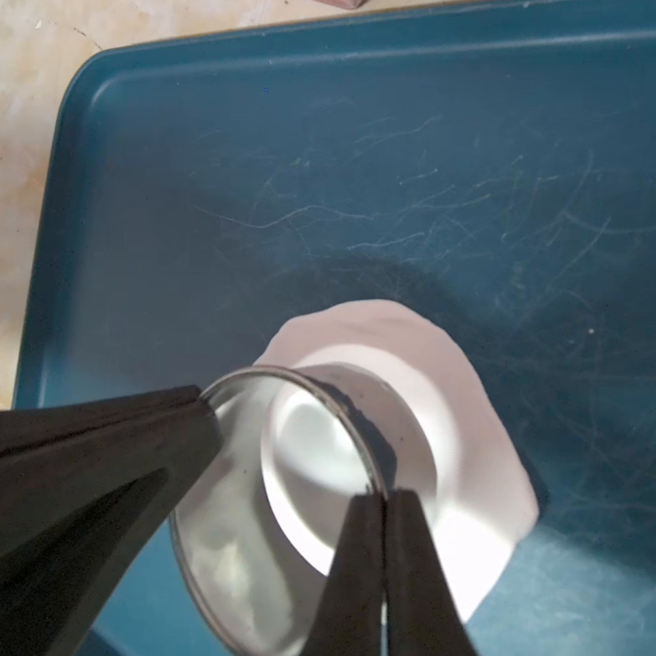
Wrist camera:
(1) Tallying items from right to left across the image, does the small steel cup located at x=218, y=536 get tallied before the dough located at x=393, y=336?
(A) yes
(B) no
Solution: B
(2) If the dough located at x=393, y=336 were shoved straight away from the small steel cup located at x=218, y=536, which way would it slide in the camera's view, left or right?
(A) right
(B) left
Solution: A
